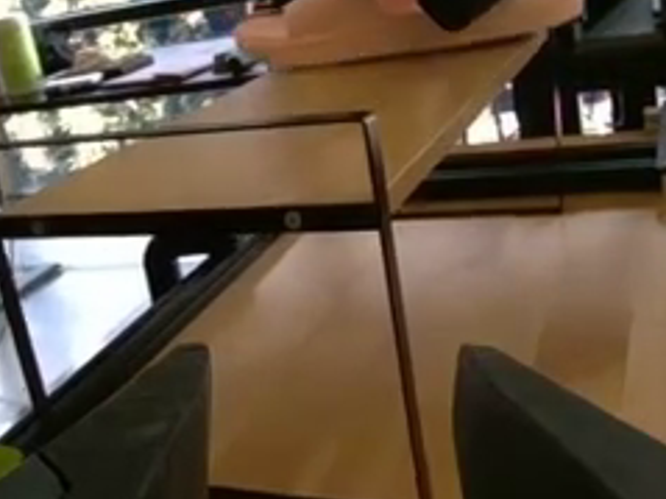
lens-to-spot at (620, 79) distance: 42.5 inches
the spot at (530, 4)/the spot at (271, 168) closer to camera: The spot at (271, 168)
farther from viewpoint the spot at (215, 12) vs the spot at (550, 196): The spot at (215, 12)
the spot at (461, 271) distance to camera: 25.6 inches
